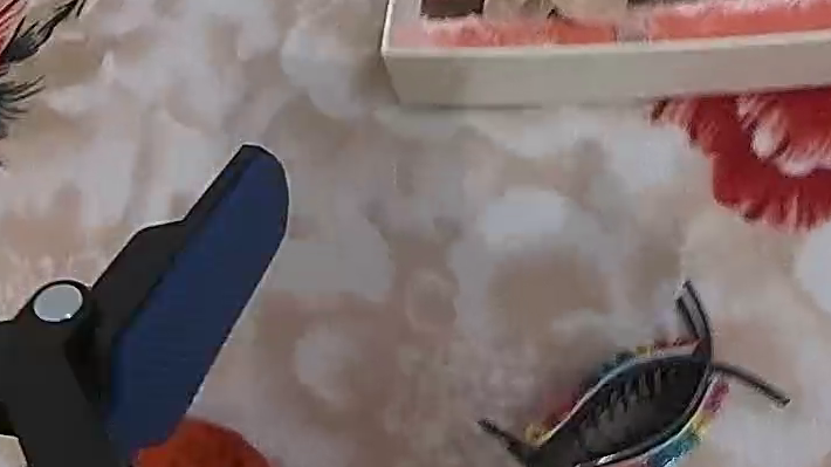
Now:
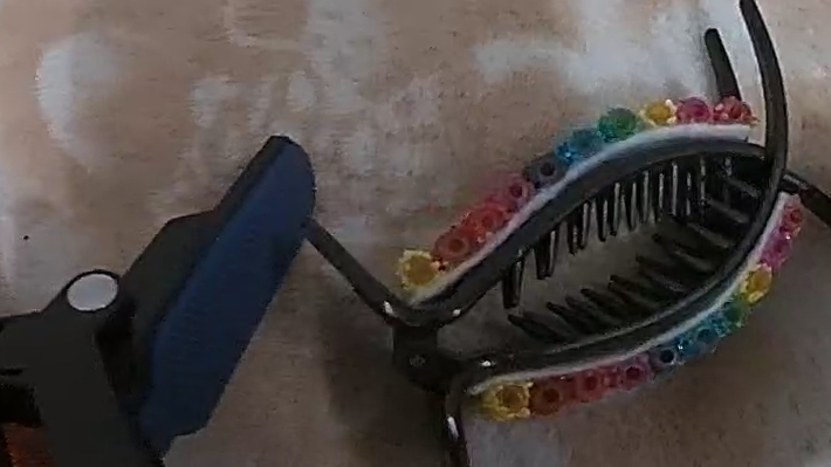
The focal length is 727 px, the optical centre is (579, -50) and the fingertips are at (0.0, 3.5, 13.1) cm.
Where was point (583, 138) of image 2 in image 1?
[606, 364]
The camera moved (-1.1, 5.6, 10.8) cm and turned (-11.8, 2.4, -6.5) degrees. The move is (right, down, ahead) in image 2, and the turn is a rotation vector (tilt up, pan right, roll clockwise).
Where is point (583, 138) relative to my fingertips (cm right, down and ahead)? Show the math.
In image 1: (606, 364)
Lens distortion: too large to triangulate
Estimated depth ~ 10.2 cm
Right of the camera = (x - centre x) * depth / focal length = (583 - 579) * 10.2 / 727 = 0.1 cm
Down from the camera = (y - centre y) * depth / focal length = (138 - (-50)) * 10.2 / 727 = 2.6 cm
From the fingertips = (right, down, depth) - fingertips = (0.1, 2.6, 10.2) - (0.0, 3.5, 13.1) = (0.1, -0.9, -2.9) cm
Would closing now pinch that exact spot? maybe
